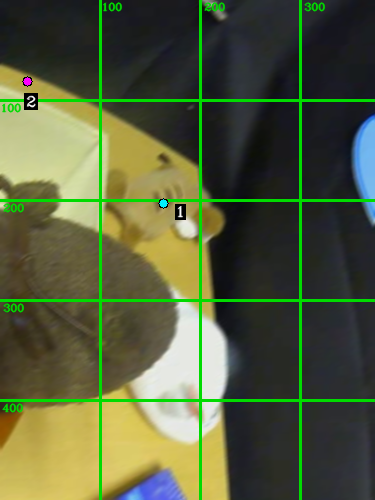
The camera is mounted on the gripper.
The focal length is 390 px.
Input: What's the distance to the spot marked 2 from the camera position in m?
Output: 0.595m.
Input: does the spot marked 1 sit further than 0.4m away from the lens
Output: Yes.
